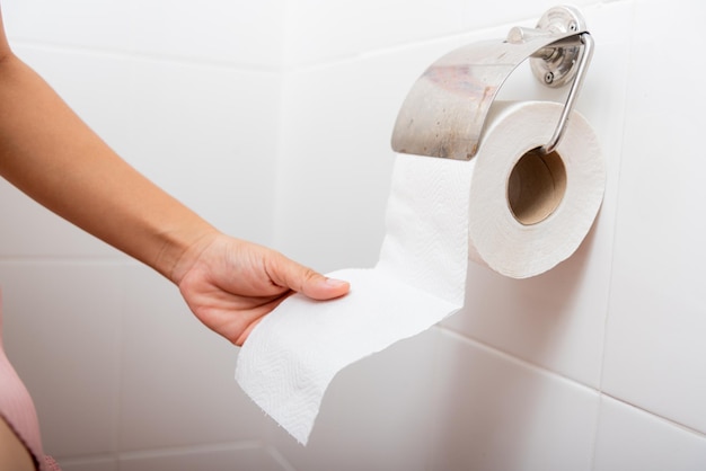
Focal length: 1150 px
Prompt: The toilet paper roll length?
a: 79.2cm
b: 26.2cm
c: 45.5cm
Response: b

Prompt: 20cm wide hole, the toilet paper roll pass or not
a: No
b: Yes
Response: b

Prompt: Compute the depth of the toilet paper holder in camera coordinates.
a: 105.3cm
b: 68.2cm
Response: b

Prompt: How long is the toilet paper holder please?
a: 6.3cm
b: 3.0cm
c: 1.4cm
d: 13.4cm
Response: d

